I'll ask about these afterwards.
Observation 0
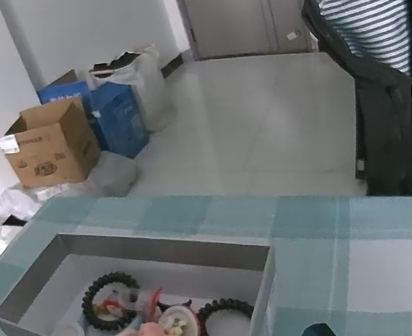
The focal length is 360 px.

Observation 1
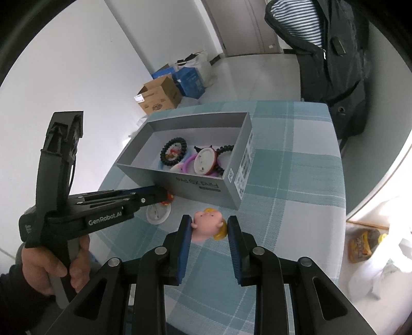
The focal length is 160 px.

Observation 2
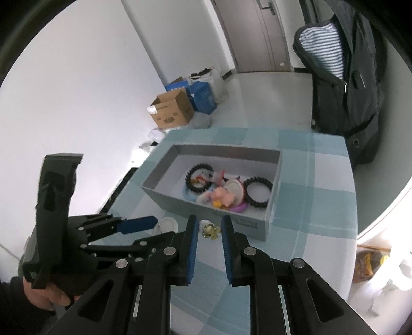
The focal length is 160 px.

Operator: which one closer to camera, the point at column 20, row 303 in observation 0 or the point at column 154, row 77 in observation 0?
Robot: the point at column 20, row 303 in observation 0
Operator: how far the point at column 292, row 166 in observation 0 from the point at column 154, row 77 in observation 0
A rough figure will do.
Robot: 0.8 metres
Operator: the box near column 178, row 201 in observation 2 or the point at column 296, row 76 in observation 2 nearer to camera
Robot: the box near column 178, row 201 in observation 2
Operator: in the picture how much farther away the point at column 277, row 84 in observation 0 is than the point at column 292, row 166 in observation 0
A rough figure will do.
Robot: 0.7 metres
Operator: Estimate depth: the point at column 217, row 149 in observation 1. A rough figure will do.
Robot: 0.2 metres
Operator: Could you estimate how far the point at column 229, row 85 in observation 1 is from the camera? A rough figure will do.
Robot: 1.2 metres
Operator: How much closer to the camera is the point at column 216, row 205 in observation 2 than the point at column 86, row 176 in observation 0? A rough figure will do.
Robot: 0.9 metres
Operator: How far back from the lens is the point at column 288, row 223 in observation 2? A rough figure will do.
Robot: 0.2 metres
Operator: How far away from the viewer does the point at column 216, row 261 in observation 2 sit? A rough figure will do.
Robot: 0.2 metres
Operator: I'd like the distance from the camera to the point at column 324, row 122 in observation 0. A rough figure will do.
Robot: 1.4 metres
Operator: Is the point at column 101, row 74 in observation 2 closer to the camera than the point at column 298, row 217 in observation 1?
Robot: no
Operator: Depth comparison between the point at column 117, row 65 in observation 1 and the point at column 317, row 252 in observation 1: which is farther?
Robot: the point at column 117, row 65 in observation 1
